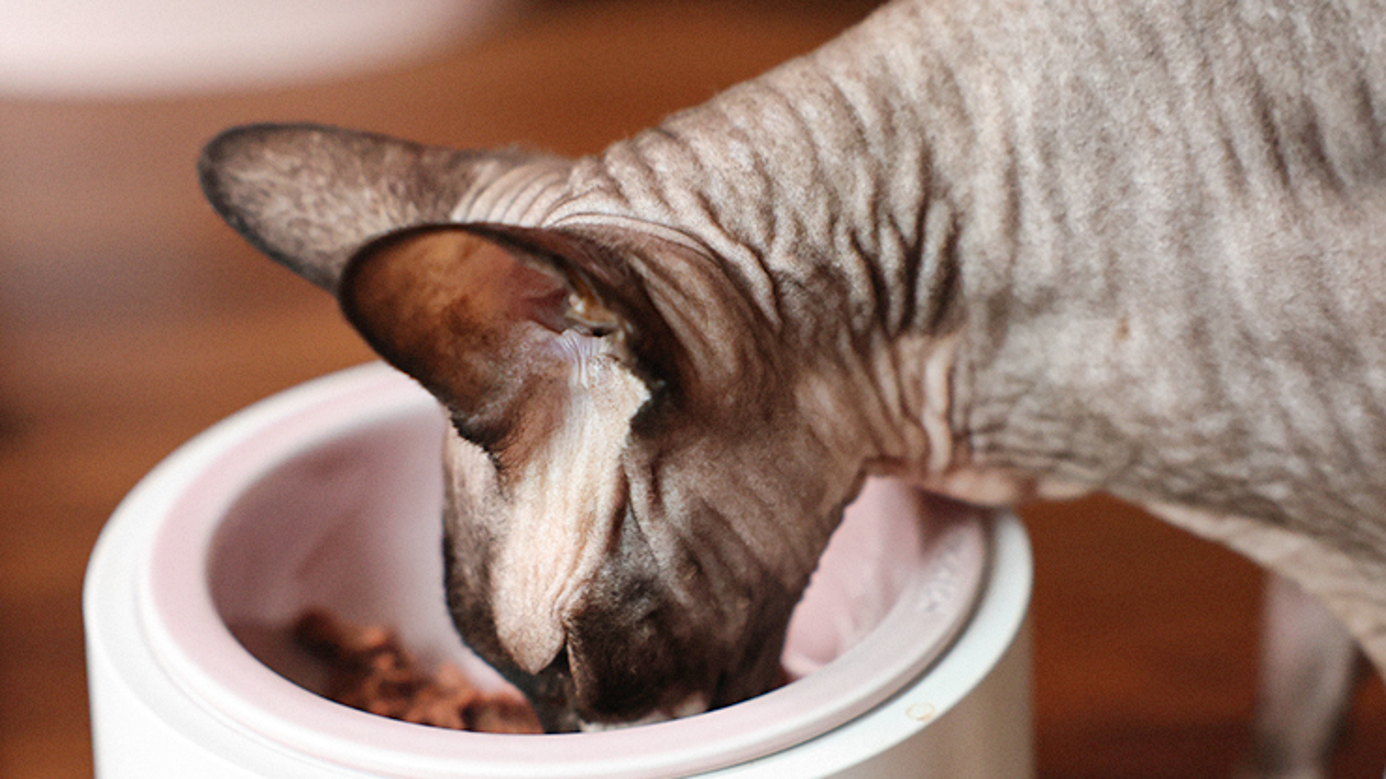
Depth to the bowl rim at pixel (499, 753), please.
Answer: 39.9 cm
